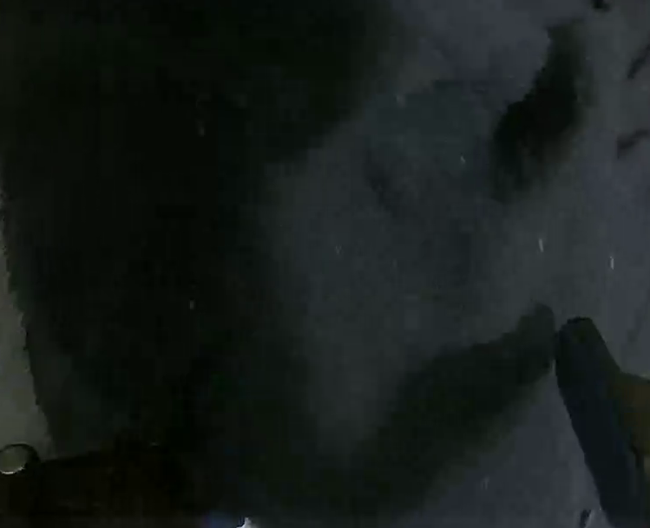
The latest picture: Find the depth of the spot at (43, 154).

About 3.0in.

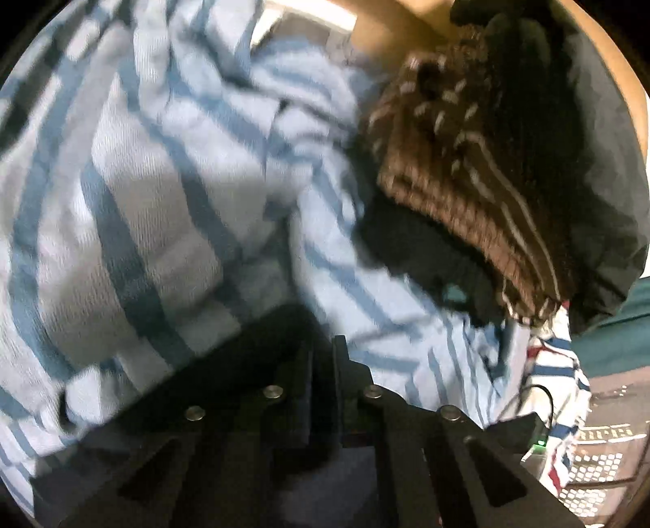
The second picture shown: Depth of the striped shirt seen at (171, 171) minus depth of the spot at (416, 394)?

About -4.4in.

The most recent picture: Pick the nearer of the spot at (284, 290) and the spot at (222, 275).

The spot at (222, 275).

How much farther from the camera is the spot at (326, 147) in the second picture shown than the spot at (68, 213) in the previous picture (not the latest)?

2.1in.

